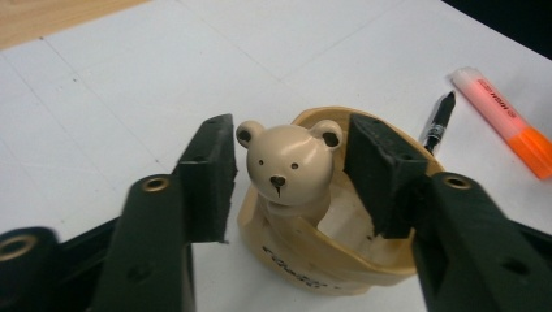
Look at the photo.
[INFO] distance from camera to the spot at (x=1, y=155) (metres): 0.170
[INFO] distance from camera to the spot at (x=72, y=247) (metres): 0.065
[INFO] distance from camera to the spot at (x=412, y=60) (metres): 0.288
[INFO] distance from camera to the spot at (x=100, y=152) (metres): 0.181
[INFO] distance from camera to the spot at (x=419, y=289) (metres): 0.167
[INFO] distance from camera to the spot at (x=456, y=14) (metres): 0.353
